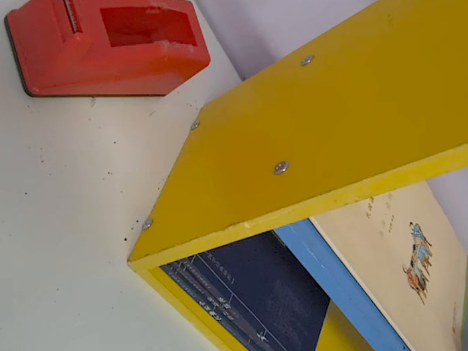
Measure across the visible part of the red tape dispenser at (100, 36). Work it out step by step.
Physical size ≈ 16.0 cm
Opposite edges: (10, 37), (203, 36)
Size in pixels = √((203 - 10)² + (37 - 36)²) = 193 px
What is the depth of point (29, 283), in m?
0.300
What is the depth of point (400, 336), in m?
0.325
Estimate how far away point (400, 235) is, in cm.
37.6
